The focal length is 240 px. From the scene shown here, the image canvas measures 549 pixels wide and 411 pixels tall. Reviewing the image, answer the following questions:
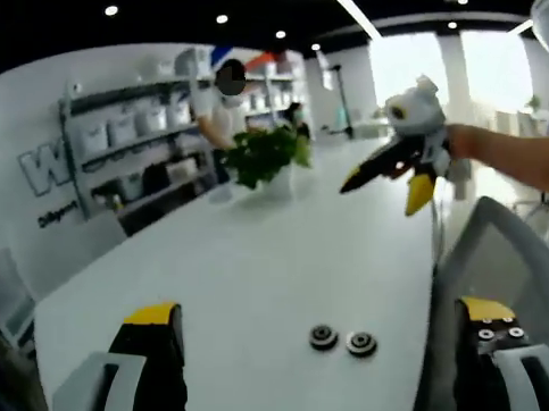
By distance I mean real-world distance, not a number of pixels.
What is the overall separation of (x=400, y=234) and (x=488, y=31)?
212.26 inches

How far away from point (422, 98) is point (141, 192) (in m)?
2.462

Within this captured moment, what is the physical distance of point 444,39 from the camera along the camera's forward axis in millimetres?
3048

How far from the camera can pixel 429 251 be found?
1.445 ft

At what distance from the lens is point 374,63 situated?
4160 millimetres

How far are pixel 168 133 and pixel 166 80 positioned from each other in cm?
55.4

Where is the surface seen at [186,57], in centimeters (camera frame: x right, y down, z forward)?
(-107.3, -164.8, 226.8)

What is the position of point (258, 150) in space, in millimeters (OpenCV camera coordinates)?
(-64, -211, 919)

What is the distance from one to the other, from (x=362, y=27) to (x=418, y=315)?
16.522ft

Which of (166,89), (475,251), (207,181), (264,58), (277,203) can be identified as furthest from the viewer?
(264,58)

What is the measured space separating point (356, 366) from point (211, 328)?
0.273m

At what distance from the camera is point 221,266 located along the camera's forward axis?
627 mm

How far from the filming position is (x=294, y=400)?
24.7cm

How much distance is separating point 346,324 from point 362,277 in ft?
0.399

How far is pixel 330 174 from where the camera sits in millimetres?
1178

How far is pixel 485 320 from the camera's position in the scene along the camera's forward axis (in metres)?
0.062

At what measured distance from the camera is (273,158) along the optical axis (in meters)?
0.910

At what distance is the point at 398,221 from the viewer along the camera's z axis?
1.945 feet

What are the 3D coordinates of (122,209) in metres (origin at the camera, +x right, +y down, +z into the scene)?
(-1.391, 0.054, 1.882)

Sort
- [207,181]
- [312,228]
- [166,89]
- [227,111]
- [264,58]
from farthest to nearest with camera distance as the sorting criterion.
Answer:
[264,58]
[207,181]
[166,89]
[227,111]
[312,228]

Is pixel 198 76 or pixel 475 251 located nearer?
pixel 475 251

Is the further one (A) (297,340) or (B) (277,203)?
(B) (277,203)
